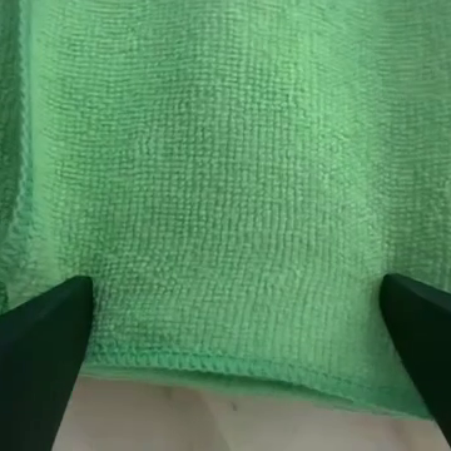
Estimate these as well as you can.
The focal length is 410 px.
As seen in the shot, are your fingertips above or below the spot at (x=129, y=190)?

Below

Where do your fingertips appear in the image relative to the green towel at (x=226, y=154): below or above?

Below

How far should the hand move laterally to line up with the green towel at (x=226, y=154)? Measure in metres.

Left: 0.007 meters

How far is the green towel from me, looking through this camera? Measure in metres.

0.104 meters

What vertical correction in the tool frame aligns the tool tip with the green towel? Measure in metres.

Up: 0.036 meters

